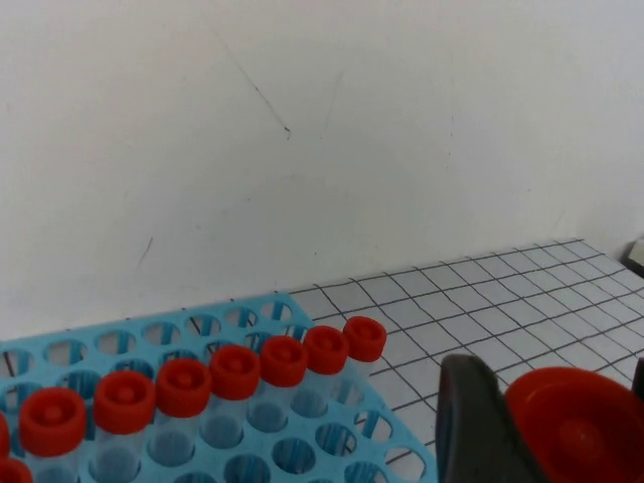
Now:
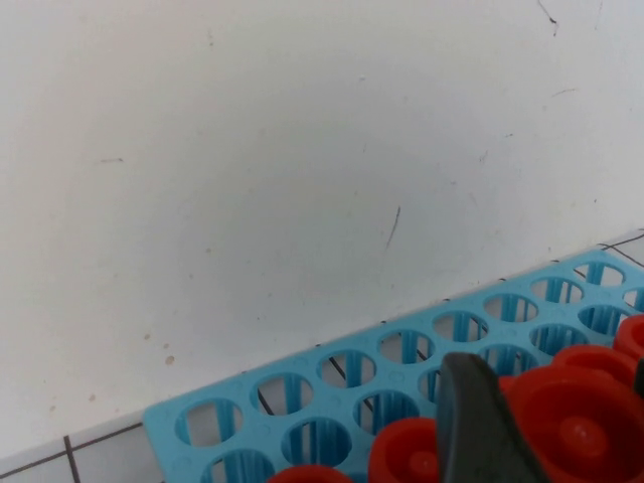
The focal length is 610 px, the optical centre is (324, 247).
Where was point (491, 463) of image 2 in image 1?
on the gripper
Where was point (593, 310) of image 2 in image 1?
[256, 334]
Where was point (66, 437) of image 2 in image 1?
out of view
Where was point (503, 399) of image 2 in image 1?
on the gripper
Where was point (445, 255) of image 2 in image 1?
[185, 276]
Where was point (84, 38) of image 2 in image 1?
out of view
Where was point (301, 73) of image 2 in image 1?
[73, 139]
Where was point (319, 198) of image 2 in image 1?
[80, 224]
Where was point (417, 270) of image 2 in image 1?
[160, 284]
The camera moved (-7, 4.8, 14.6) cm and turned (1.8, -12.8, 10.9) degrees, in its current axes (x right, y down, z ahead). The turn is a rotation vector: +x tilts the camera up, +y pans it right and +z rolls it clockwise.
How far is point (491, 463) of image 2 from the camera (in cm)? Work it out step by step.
Same point in image 1: it moves with the camera, so can't triangulate
Depth ≈ 7.6 cm
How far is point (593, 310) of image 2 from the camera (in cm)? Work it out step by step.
Same point in image 1: (256, 334)
Lens distortion: small
Without the rotation = (256, 334) rotated by (-1.8, 12.8, -10.9) degrees = (412, 352)
Parallax in x = 412 − 593 = -181 px
Pixels from centre = 412 − 324 = 88 px
Depth = (focal length × move right − pixels from centre × move ahead) ÷ parallax = (610 × (-7) − 88 × 14.6) ÷ (-181) = (-4270 − 1284.8) ÷ (-181) = -5554.8 ÷ (-181) = 30.7 cm
